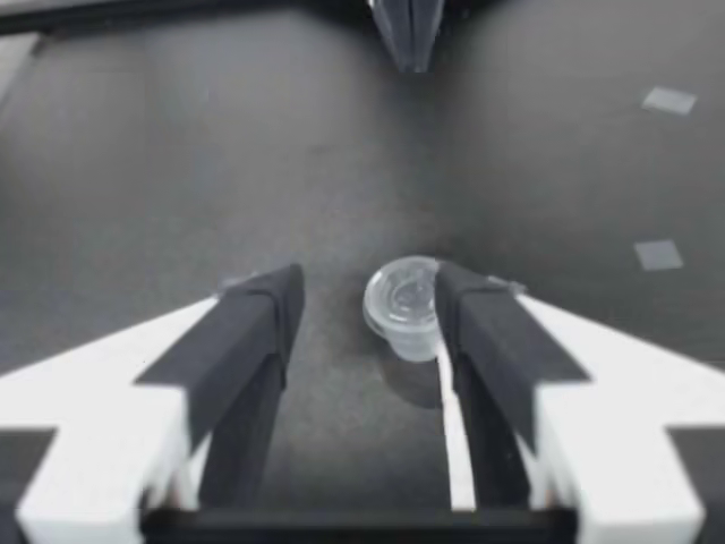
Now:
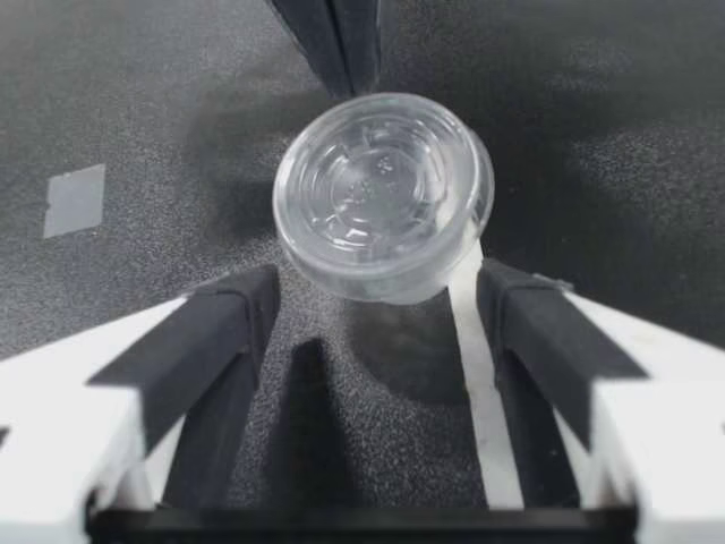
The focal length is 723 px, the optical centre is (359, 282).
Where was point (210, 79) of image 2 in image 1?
[322, 239]
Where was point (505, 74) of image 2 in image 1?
[479, 259]
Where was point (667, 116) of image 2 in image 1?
[554, 289]
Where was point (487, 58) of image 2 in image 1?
[471, 250]
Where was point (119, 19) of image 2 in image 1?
[271, 200]
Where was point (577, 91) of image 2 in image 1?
[513, 272]
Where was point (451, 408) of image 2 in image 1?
[433, 403]
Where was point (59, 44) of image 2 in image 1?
[235, 207]
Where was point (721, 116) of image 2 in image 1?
[579, 293]
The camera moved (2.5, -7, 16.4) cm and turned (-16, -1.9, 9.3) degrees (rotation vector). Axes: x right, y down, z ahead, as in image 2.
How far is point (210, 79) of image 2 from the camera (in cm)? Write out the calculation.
Same point in image 1: (322, 239)
Lens distortion: small
Corrected for the turn = (322, 239) rotated by (16, 1.9, -9.3) degrees = (321, 34)
Parallax in x = 321 − 210 = 111 px
Pixels from centre = 321 − 359 = -38 px
Depth = (focal length × move right − pixels from centre × move ahead) / parallax = (723 × 2.5 − (-38) × 16.4) / 111 = (1807.5 − (-623.2)) / 111 = 2430.7 / 111 = 21.9 cm
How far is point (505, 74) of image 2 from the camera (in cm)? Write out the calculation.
Same point in image 1: (479, 259)
Lens distortion: small
Corrected for the turn = (479, 259) rotated by (16, 1.9, -9.3) degrees = (488, 27)
Parallax in y = 27 − 74 = -47 px
Pixels from centre = 27 − 282 = -255 px
Depth = (focal length × move down − pixels from centre × move ahead) / parallax = (723 × (-7) − (-255) × 16.4) / (-47) = (-5061 − (-4182)) / (-47) = -879 / (-47) = 18.7 cm
